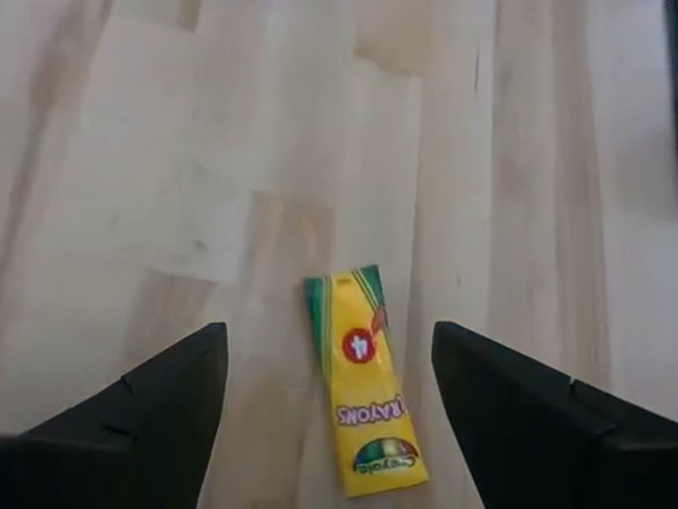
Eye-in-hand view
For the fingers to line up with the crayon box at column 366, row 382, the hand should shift 2.1 cm right.
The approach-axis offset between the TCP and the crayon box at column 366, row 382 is 6.9 cm.
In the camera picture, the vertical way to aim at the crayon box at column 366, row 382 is down.
